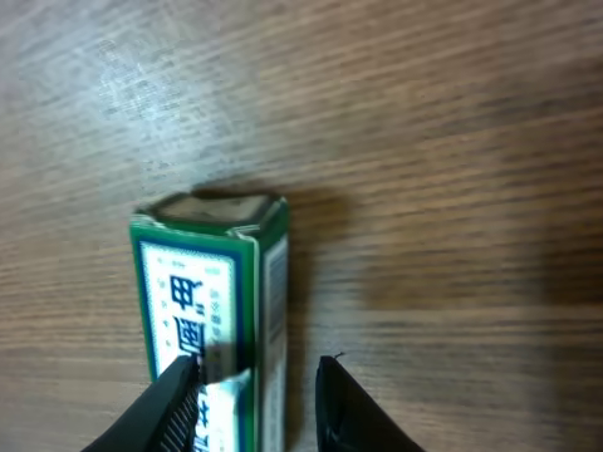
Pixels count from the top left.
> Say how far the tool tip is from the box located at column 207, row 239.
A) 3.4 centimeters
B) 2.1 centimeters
A
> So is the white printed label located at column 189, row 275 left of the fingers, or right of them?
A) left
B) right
A
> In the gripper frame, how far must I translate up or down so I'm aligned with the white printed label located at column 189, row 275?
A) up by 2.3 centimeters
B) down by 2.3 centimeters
A
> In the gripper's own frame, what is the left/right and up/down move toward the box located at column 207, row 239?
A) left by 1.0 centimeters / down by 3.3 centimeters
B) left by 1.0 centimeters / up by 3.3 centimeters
B
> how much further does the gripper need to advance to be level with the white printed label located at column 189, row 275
0.6 centimeters
